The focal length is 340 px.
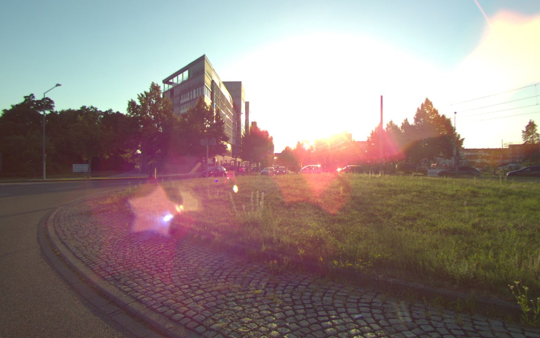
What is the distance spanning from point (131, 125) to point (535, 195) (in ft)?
144

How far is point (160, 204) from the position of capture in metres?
10.1

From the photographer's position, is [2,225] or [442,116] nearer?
[2,225]

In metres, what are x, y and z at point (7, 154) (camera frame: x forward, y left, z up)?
(47.96, 38.74, 2.08)

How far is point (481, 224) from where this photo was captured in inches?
249

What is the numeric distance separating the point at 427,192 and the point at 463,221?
18.7 ft

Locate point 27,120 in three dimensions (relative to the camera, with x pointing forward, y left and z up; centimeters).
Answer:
(5815, 4342, 838)

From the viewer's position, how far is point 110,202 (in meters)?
11.5

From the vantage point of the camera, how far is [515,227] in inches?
247

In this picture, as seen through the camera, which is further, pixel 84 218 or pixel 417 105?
pixel 417 105

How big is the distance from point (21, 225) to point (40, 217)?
158 cm

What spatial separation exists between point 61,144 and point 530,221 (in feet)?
234

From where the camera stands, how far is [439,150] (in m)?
69.8

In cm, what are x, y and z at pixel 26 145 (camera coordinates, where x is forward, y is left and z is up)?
(5087, 3808, 353)

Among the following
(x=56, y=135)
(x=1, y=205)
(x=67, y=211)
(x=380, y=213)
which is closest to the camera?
(x=380, y=213)

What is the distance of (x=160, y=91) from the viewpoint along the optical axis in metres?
49.4

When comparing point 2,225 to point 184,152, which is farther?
point 184,152

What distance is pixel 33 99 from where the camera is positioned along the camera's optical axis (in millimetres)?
66336

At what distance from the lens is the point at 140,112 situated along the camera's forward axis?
48.2 meters

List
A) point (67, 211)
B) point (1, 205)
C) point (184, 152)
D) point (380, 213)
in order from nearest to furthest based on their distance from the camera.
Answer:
1. point (380, 213)
2. point (67, 211)
3. point (1, 205)
4. point (184, 152)

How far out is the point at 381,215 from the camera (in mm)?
7681

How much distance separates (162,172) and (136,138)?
28.5 metres

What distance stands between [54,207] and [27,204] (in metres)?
1.83
